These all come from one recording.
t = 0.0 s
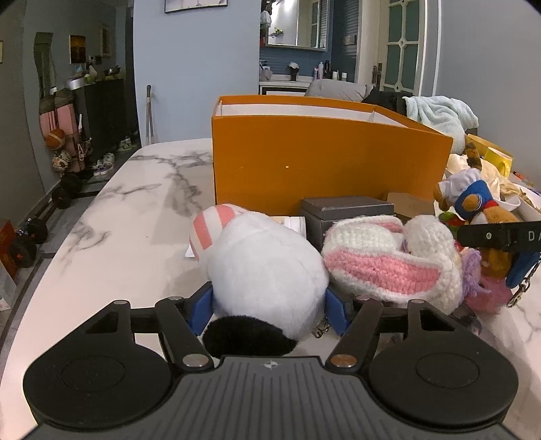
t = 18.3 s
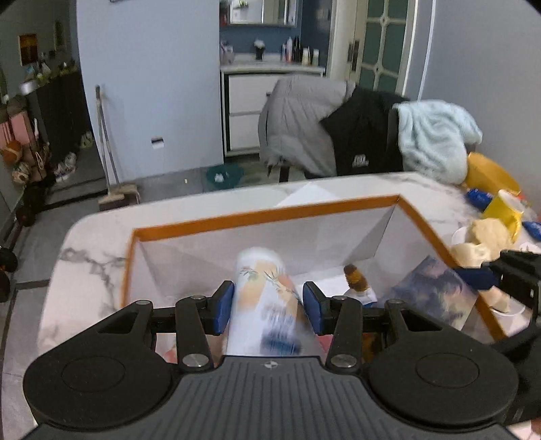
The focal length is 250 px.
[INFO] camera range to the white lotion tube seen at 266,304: 0.120 m
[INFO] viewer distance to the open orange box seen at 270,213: 0.236 m
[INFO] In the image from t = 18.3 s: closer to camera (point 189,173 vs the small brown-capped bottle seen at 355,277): the small brown-capped bottle seen at 355,277
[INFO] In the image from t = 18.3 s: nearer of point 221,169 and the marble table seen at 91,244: the marble table seen at 91,244
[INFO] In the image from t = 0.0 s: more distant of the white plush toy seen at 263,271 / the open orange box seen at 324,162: the open orange box
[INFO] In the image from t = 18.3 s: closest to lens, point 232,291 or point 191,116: point 232,291
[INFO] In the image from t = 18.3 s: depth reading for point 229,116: 1.645 m
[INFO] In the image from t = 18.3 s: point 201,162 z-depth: 1.775 m
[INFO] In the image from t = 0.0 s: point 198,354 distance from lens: 0.063 m
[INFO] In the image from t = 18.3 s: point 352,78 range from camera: 1.532 m
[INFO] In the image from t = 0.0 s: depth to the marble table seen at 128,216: 0.284 m
